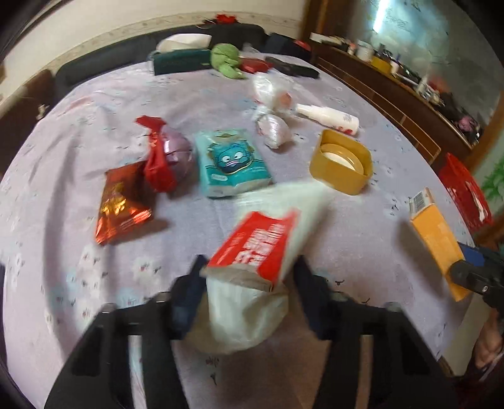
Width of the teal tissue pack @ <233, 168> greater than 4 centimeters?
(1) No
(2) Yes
2
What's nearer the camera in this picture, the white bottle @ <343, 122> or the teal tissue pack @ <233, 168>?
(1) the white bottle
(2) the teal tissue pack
2
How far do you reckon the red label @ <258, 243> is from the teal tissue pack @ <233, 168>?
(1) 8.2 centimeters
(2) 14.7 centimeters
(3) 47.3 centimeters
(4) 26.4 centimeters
1
